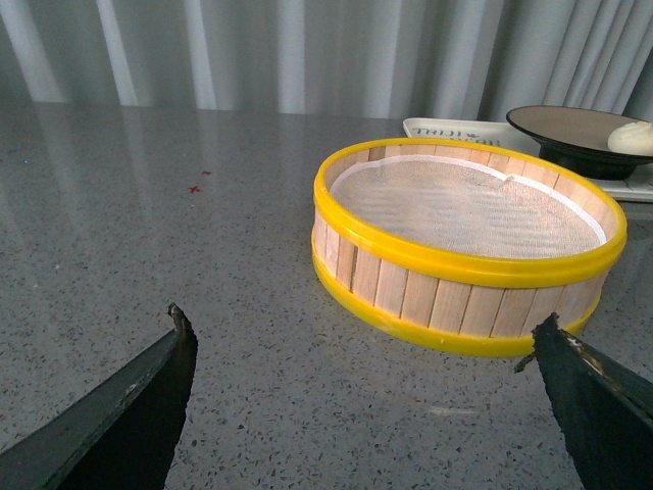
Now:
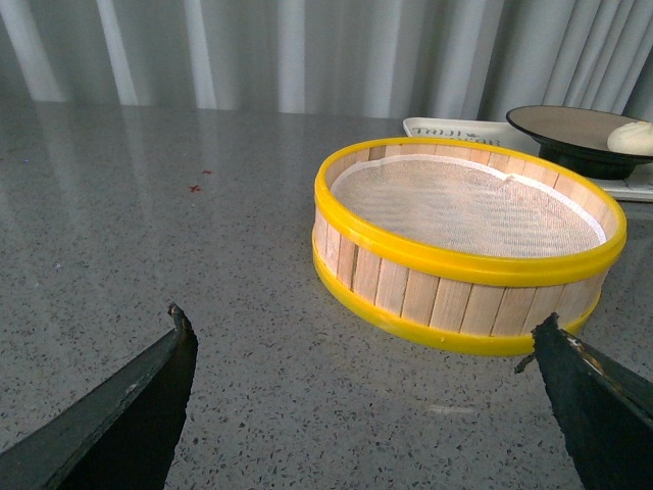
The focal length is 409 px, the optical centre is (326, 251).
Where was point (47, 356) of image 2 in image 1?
[46, 358]
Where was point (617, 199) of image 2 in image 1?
[618, 199]
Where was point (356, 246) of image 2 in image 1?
[355, 247]
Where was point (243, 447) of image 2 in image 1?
[242, 449]
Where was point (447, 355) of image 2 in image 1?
[447, 357]
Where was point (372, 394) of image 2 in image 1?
[372, 396]
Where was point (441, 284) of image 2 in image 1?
[440, 285]
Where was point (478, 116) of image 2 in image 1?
[478, 117]
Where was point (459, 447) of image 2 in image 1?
[459, 449]
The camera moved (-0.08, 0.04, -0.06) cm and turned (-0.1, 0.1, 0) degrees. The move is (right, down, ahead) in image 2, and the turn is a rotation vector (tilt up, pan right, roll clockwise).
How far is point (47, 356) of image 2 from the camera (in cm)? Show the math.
Match in image 1: (46, 358)
Lens distortion: small
Without the rotation = (46, 358) rotated by (0.1, -0.1, 0) degrees = (45, 357)
Disparity in x = 45 - 47 = -2 px, too small to triangulate
Depth by eye: about 23.0 cm
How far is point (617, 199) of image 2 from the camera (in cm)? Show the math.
Match in image 1: (618, 199)
Lens distortion: small
Without the rotation = (618, 199) rotated by (0.1, -0.1, 0) degrees = (617, 198)
Disparity in y = 198 - 199 = -1 px, too small to triangulate
Depth by eye: about 46.9 cm
